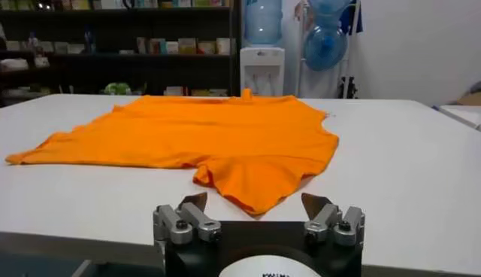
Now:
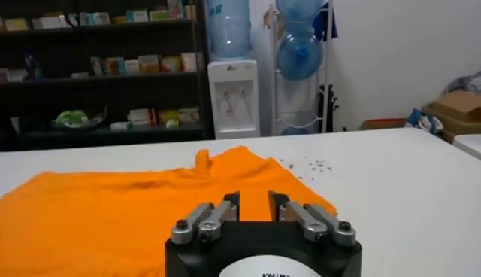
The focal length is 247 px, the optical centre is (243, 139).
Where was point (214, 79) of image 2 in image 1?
[245, 62]
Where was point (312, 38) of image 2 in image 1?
[338, 31]
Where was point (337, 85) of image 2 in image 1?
[358, 78]
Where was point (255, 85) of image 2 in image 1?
[282, 71]
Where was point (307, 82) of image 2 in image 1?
[330, 73]
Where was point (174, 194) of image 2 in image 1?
[220, 120]
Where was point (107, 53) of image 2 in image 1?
[153, 34]
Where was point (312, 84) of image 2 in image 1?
[334, 76]
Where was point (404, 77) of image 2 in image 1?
[426, 76]
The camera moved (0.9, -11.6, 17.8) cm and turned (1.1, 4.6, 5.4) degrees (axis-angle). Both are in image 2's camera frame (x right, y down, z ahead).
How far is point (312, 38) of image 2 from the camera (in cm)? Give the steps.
Same point in image 1: (338, 31)
Lens distortion: small
Without the rotation = (338, 31) rotated by (-1.1, -4.6, -5.4) degrees = (305, 32)
Shift in x = 305 - 312 = -7 px, too small to triangulate
Estimated depth: about 144.1 cm
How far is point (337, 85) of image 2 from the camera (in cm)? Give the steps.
Same point in image 1: (358, 78)
Lens distortion: small
Without the rotation = (358, 78) rotated by (-1.1, -4.6, -5.4) degrees = (329, 76)
Shift in y = 76 - 85 = -9 px, too small to triangulate
Estimated depth: about 186.5 cm
